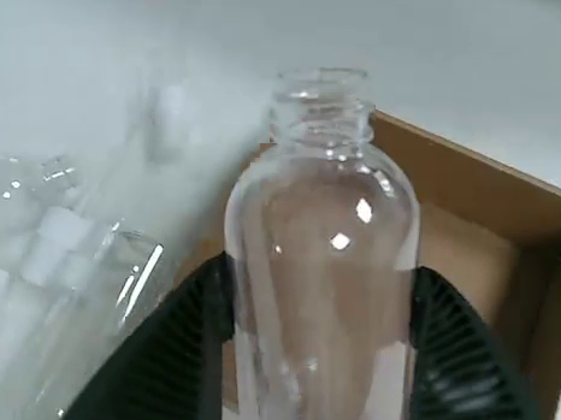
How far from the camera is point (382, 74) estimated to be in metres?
0.36

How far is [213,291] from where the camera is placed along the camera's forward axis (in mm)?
124

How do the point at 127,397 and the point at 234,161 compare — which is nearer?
the point at 127,397

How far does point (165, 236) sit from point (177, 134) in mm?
68

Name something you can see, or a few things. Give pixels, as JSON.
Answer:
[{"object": "bottle", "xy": [325, 201]}]

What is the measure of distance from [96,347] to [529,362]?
213mm

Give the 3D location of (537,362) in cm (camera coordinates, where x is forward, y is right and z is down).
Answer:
(24.8, 12.2, 7.3)

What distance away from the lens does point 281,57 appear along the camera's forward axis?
1.206ft

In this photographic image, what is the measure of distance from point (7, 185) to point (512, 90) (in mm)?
315

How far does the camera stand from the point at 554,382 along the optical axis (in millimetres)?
220

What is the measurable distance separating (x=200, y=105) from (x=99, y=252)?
11.1 cm

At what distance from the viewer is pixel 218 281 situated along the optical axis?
0.424ft

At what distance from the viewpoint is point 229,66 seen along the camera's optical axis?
36.3cm

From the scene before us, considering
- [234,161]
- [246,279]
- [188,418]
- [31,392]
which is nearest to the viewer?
[188,418]

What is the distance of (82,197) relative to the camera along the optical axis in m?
0.32

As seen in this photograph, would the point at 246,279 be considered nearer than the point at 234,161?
Yes

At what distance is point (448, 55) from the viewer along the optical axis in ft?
1.21

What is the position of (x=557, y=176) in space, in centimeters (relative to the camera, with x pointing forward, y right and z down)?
(32.0, 17.0, -2.1)
